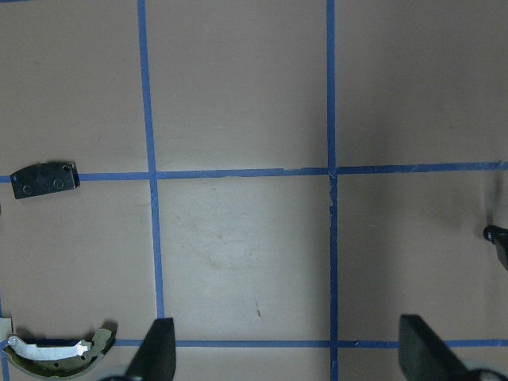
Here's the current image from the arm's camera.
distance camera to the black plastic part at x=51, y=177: 19.5 inches
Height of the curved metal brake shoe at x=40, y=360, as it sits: 1.0 inches
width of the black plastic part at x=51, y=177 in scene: 1.6 inches
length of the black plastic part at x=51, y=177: 3.6 inches
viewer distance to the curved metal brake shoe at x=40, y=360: 20.4 inches
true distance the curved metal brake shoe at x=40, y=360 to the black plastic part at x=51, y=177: 10.3 inches
